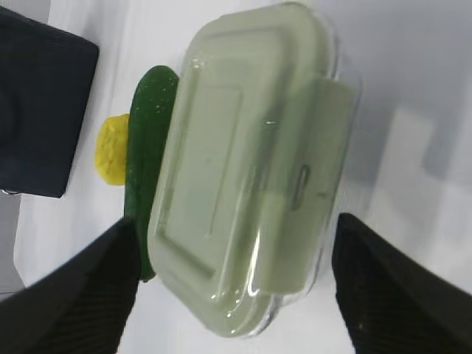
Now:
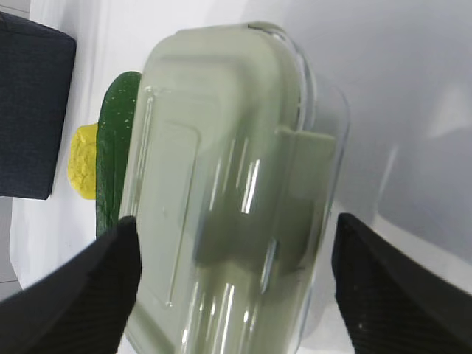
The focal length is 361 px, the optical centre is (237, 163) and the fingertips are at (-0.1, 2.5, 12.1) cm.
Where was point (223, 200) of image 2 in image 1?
[263, 139]
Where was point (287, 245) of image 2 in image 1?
[315, 171]
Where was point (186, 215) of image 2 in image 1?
[229, 157]
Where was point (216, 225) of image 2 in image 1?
[256, 158]
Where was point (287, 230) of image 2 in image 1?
[316, 158]
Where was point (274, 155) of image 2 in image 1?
[308, 96]
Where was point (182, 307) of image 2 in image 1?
[223, 234]
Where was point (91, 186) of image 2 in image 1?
[116, 171]
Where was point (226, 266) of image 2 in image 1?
[262, 194]
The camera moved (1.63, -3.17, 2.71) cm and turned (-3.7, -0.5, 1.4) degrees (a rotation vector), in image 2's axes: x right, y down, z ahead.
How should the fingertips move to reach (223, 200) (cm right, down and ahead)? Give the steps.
Same point in image 1: (263, 139)
Lens distortion: small
Corrected for the turn = (263, 139) rotated by (3.7, 0.5, -1.4) degrees = (265, 115)
Shift in y = 115 - 200 = -85 px
Pixels from centre = 115 - 163 = -48 px
Depth = (focal length * move down - pixels from centre * move ahead) / shift = (361 * (-3.17) - (-48) * 2.71) / (-85) = (-1144.37 - (-130.08)) / (-85) = -1014.29 / (-85) = 11.9 cm
Right of the camera = (x - centre x) * depth / focal length = (223 - 237) * 11.9 / 361 = -0.5 cm
Down from the camera = (y - centre y) * depth / focal length = (200 - 163) * 11.9 / 361 = 1.2 cm
Offset = (right, down, depth) - fingertips = (-0.5, 1.2, 11.9) - (-0.1, 2.5, 12.1) = (-0.4, -1.3, -0.2) cm
Would the fingertips close on that exact spot? maybe
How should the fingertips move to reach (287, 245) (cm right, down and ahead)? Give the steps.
Same point in image 1: (315, 171)
Lens distortion: small
Corrected for the turn = (315, 171) rotated by (3.7, 0.5, -1.4) degrees = (318, 146)
Shift in y = 146 - 245 = -99 px
Pixels from centre = 146 - 163 = -17 px
Depth = (focal length * move down - pixels from centre * move ahead) / shift = (361 * (-3.17) - (-17) * 2.71) / (-99) = (-1144.37 - (-46.07)) / (-99) = -1098.3 / (-99) = 11.1 cm
Right of the camera = (x - centre x) * depth / focal length = (287 - 237) * 11.1 / 361 = 1.5 cm
Down from the camera = (y - centre y) * depth / focal length = (245 - 163) * 11.1 / 361 = 2.5 cm
Offset = (right, down, depth) - fingertips = (1.5, 2.5, 11.1) - (-0.1, 2.5, 12.1) = (1.6, 0.0, -1.0) cm
Would the fingertips close on that exact spot? yes
